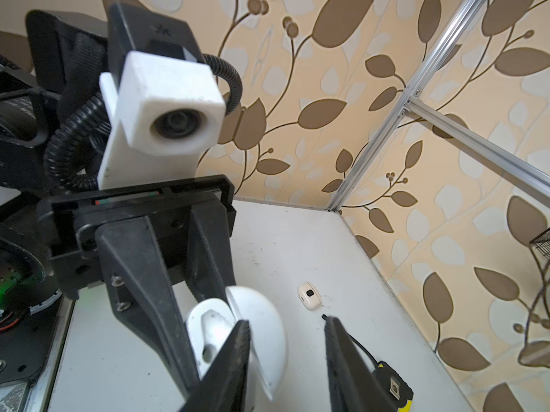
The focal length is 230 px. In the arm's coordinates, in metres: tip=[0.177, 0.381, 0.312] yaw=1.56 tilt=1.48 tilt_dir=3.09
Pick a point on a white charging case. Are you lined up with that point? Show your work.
White charging case: pixel (211, 328)
Spot straight below the gripper: (275, 344)
Offset right in the picture ≈ -0.026 m
Offset up in the picture ≈ 0.008 m
Picture right, in the arm's axes = (cos(yaw), sin(yaw)) = (cos(1.56), sin(1.56)) = (0.011, 1.000)
Picture up, in the arm's axes = (-sin(yaw), cos(yaw)) = (-1.000, 0.011)
Move = offset right * picture right + offset up * picture up = -0.026 * (0.011, 1.000) + 0.008 * (-1.000, 0.011) = (-0.008, -0.026) m
New position = tip + move = (0.177, 0.381) + (-0.008, -0.026) = (0.169, 0.355) m
Length of the move = sqrt((-0.008)^2 + (-0.026)^2) = 0.027 m
Lined up (within 0.02 m)? 0.027 >= 0.02, so no
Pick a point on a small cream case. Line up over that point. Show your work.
Small cream case: pixel (309, 295)
Spot straight below the gripper: (275, 344)
Offset right in the picture ≈ 0.194 m
Offset up in the picture ≈ 0.263 m
Picture right, in the arm's axes = (cos(yaw), sin(yaw)) = (cos(1.56), sin(1.56)) = (0.011, 1.000)
Picture up, in the arm's axes = (-sin(yaw), cos(yaw)) = (-1.000, 0.011)
Move = offset right * picture right + offset up * picture up = 0.194 * (0.011, 1.000) + 0.263 * (-1.000, 0.011) = (-0.261, 0.197) m
New position = tip + move = (0.177, 0.381) + (-0.261, 0.197) = (-0.084, 0.578) m
Length of the move = sqrt((-0.261)^2 + 0.197^2) = 0.327 m
Lined up to begin with (within 0.02 m)? 0.327 >= 0.02, so no
